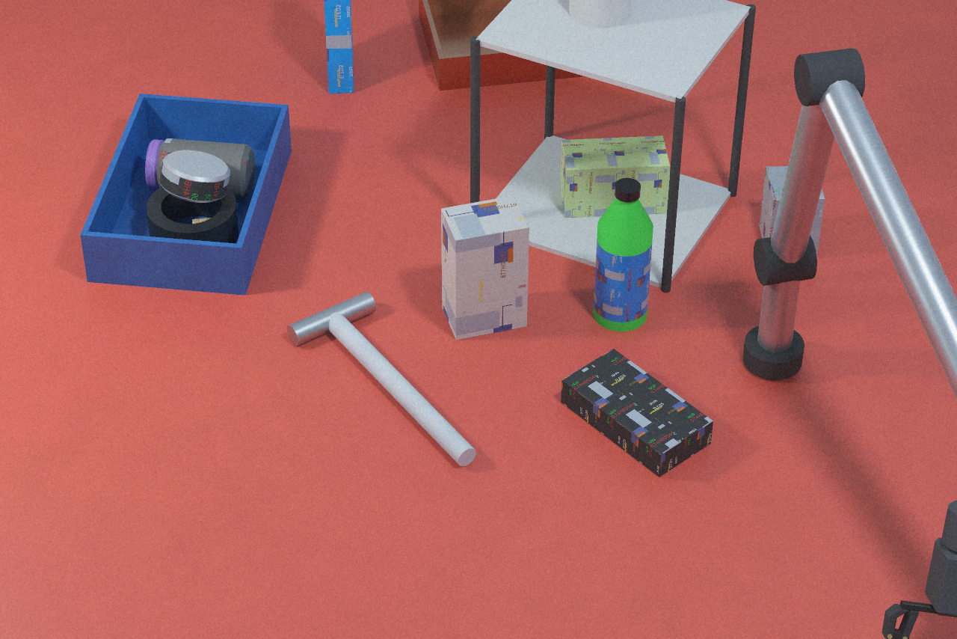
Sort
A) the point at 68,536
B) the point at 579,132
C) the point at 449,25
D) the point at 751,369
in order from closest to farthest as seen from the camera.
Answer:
the point at 68,536 < the point at 751,369 < the point at 579,132 < the point at 449,25

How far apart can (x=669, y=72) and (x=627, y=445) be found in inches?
17.33

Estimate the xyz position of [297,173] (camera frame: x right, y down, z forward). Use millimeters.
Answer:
(-238, -193, 2847)

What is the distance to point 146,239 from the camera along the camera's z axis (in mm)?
2623

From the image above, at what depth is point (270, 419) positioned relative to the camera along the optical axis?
2.493 meters

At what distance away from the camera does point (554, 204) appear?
2786mm

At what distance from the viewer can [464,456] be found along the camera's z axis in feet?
7.954

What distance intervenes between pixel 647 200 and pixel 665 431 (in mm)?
431

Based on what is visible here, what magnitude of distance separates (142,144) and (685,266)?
2.431 feet

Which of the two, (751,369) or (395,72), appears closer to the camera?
(751,369)

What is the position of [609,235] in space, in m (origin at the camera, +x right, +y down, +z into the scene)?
(0.153, -0.098, 2.525)

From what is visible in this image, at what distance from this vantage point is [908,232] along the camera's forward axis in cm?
213.4

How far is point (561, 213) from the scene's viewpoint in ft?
9.094

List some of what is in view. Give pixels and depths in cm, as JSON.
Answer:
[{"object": "box", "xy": [608, 164], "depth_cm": 272.2}, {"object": "hammer", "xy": [380, 369], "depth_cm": 252.3}]

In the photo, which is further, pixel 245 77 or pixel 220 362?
pixel 245 77

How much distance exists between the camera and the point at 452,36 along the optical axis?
10.125 feet

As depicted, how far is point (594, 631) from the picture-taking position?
2253 millimetres

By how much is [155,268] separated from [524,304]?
0.457 m
